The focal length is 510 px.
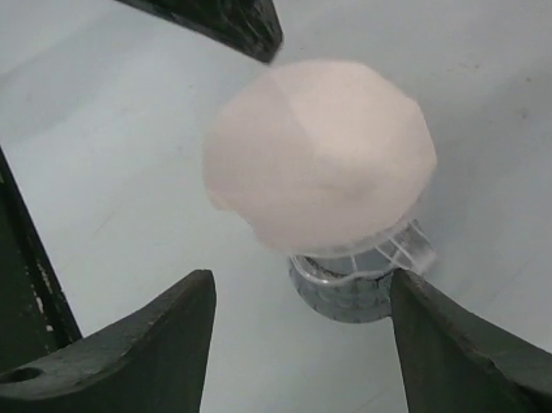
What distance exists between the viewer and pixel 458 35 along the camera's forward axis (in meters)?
0.480

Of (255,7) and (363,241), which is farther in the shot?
(363,241)

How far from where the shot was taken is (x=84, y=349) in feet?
0.291

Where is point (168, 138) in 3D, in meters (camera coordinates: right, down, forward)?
(-0.102, -0.065, 0.500)

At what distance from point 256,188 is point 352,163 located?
48 mm

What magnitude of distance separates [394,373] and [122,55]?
416 mm

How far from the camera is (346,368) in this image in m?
0.392

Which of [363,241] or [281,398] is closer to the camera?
[363,241]

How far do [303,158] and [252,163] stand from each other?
2.6 centimetres

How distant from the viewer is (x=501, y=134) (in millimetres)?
436

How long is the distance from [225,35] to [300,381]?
28.9 centimetres

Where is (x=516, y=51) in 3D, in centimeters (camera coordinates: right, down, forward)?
(22.2, -14.4, 46.2)

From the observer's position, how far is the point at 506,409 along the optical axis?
62mm

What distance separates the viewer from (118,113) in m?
0.522

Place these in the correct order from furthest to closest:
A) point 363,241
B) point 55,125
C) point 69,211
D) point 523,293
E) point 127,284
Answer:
point 55,125 → point 69,211 → point 127,284 → point 523,293 → point 363,241

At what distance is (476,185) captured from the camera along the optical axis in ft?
1.390

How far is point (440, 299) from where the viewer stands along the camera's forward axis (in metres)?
0.111

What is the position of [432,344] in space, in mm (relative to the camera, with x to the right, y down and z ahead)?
(31, 28, 99)

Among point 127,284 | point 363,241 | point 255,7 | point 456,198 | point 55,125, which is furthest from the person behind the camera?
point 55,125

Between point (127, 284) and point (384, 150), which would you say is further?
point (127, 284)

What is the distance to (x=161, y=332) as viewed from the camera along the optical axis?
0.318 ft

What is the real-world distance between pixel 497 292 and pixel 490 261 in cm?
2.6
